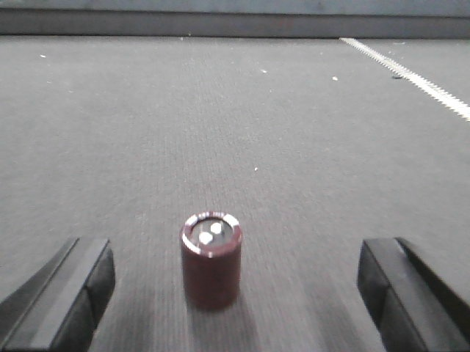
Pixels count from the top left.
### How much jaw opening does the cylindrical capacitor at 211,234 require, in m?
0.027 meters.

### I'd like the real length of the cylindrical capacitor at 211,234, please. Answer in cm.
4.8 centimeters.

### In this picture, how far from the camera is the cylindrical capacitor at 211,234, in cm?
16.2 centimeters.

